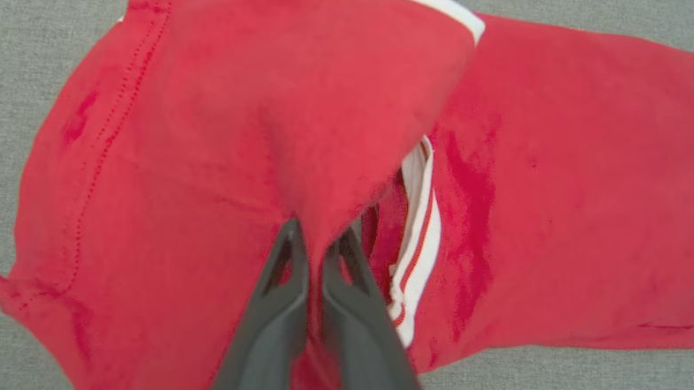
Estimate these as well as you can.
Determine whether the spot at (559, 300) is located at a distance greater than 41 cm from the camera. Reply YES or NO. NO.
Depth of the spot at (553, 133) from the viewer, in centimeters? Approx. 23 cm.
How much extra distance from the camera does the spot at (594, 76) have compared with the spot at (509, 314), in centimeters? Approx. 4 cm.
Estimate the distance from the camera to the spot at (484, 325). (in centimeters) Approx. 21 cm.
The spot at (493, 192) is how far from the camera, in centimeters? Approx. 22 cm.
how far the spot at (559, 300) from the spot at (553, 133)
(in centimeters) Approx. 8 cm.
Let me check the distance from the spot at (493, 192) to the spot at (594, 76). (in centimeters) Approx. 9 cm.
